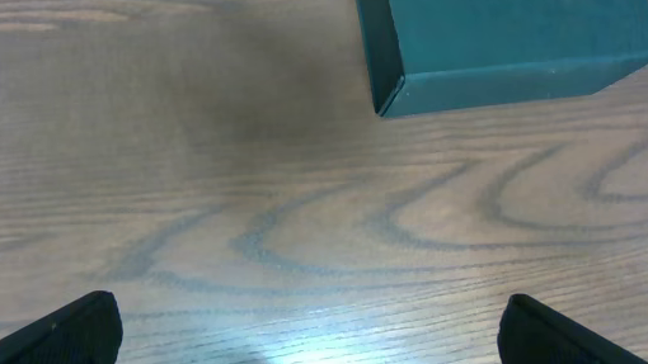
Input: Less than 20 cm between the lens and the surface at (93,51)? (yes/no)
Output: no
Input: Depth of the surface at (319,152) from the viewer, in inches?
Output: 13.9 in
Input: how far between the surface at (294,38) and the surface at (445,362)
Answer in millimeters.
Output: 301 mm
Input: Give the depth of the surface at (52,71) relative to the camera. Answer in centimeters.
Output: 33.9 cm
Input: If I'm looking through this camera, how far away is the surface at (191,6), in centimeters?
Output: 36.3 cm
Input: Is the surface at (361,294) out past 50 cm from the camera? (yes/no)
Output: no
